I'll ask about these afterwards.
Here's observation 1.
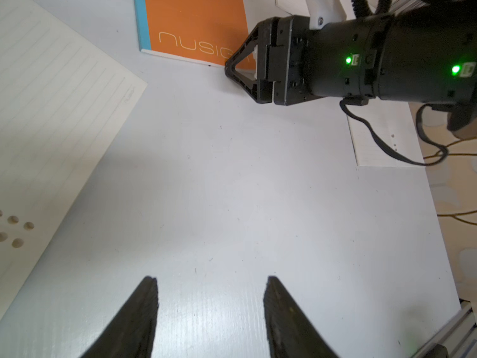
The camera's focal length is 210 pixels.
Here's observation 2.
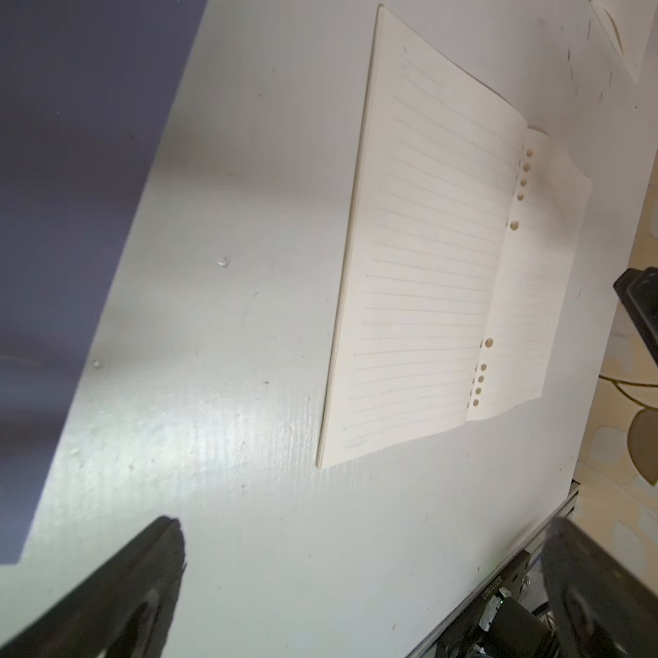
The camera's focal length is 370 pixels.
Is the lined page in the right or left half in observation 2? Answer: Right
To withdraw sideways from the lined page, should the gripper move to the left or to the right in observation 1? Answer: Right
